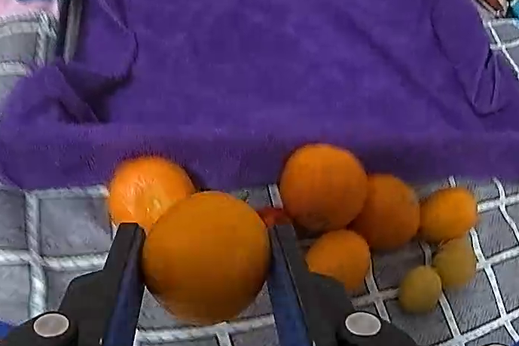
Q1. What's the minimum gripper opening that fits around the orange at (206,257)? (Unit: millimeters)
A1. ~31 millimeters

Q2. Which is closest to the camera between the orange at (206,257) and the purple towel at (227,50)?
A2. the orange

